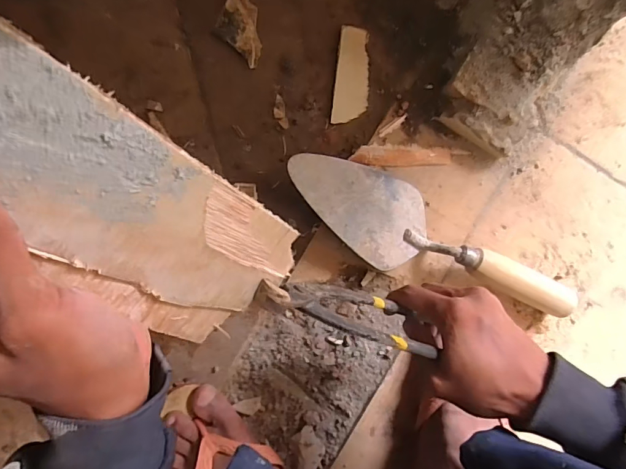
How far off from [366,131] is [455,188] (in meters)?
0.112

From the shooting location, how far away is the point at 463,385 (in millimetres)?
285

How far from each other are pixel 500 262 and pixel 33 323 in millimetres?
391

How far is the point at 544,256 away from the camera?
0.467 m

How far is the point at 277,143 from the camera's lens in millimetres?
428

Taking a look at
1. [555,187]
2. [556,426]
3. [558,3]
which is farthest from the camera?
[555,187]

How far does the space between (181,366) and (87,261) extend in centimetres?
28.0

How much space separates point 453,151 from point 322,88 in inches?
6.00

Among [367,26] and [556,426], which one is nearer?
[556,426]

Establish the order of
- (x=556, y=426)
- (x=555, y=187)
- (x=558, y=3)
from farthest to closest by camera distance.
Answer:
(x=555, y=187) > (x=558, y=3) > (x=556, y=426)

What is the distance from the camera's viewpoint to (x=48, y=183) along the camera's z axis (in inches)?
6.37

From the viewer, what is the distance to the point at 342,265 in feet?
1.460

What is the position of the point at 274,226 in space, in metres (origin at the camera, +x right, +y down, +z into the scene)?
(-0.022, -0.004, 0.239)

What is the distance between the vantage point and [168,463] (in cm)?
22.4

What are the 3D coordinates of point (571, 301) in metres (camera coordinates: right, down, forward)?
(0.267, 0.069, 0.437)

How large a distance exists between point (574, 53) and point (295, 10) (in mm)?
270

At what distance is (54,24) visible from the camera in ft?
1.228

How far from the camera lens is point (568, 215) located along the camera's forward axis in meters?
0.464

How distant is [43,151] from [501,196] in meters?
0.429

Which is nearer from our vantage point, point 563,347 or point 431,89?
point 431,89

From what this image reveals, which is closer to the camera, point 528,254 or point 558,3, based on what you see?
point 558,3

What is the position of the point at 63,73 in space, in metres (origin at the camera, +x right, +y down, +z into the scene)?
(-0.087, -0.056, 0.148)

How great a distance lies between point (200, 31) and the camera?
1.351 feet
